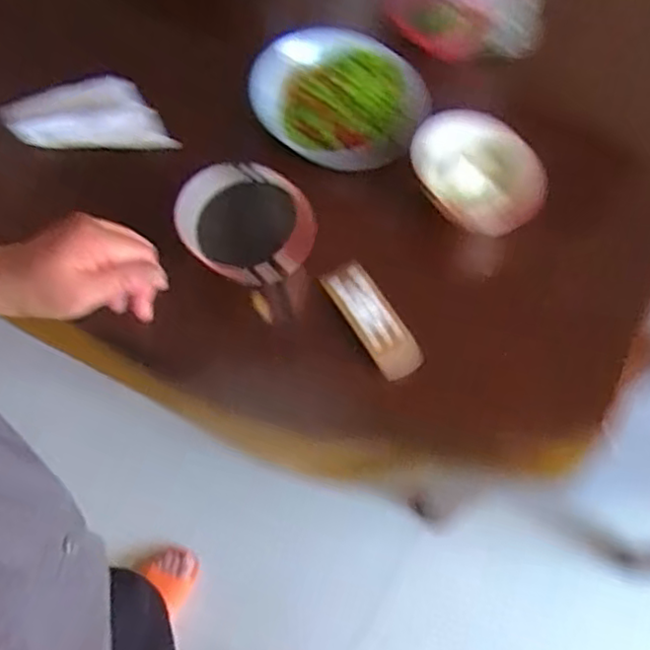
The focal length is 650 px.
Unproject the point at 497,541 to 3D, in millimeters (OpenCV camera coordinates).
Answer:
(357, 447, 1313)

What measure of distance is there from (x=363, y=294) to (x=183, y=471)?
2.862 ft

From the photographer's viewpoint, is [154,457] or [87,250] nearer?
[87,250]

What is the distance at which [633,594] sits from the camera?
117.2 centimetres

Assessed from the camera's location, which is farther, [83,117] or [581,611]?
[581,611]

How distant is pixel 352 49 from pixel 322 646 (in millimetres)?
1083

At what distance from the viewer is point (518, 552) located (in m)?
1.294

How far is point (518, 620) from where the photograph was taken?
1.253m

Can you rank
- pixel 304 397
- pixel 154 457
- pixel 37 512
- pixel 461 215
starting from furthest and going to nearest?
pixel 154 457
pixel 304 397
pixel 461 215
pixel 37 512

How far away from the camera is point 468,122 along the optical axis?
0.684 m

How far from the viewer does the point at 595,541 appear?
1.239m

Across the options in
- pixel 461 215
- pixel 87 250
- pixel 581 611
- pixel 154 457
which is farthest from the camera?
pixel 154 457

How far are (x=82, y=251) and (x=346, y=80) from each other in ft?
1.372

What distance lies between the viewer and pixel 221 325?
0.741 meters

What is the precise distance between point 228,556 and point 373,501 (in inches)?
12.61

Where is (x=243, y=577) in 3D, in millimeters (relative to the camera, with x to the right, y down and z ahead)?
(-167, 517, 1317)

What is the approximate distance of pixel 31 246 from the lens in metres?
0.443

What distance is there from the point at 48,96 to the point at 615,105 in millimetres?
1302

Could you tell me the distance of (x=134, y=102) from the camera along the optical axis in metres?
0.745

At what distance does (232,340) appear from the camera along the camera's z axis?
742 millimetres

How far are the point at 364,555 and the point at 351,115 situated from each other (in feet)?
3.087

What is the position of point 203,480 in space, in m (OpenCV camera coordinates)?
(-0.256, 0.330, 1.374)

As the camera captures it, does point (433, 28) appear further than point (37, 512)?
Yes
